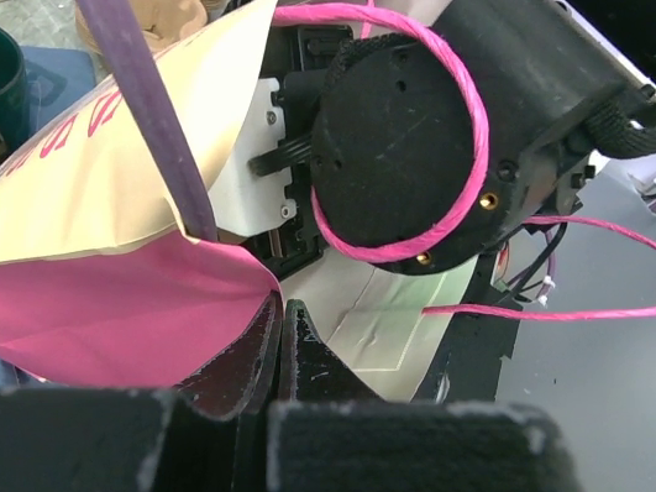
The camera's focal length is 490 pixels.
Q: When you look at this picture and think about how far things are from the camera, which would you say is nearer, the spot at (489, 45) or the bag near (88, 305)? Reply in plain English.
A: The spot at (489, 45) sits closer.
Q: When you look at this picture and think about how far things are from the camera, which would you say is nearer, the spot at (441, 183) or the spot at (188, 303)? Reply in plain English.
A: The spot at (441, 183) sits closer.
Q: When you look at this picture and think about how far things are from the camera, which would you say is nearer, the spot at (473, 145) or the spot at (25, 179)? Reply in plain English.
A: The spot at (473, 145) sits closer.
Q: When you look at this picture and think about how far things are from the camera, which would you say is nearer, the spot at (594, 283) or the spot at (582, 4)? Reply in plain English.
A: The spot at (582, 4) sits closer.
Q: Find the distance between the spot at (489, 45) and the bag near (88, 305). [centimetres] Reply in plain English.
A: 17.0 cm or so.
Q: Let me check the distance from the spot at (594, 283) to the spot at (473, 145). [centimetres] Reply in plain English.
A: I'd say 54.0 cm.
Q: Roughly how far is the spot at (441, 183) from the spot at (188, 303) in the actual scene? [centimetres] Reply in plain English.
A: roughly 10.3 cm
